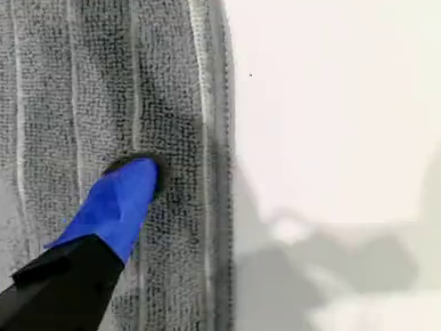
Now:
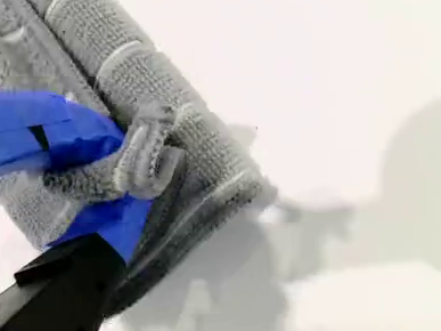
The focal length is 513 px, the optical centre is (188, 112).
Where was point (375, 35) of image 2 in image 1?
out of view
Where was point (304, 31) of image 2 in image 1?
out of view
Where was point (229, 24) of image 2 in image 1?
out of view
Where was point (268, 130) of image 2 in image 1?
out of view
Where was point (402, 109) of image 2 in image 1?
out of view
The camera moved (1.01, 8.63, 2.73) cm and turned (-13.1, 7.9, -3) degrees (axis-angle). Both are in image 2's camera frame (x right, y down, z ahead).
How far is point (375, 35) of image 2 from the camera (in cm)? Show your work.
Match in image 1: out of view, so can't triangulate
Depth by eye ~ 12.3 cm
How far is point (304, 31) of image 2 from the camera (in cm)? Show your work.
Match in image 1: out of view, so can't triangulate
Depth by eye ~ 12.9 cm
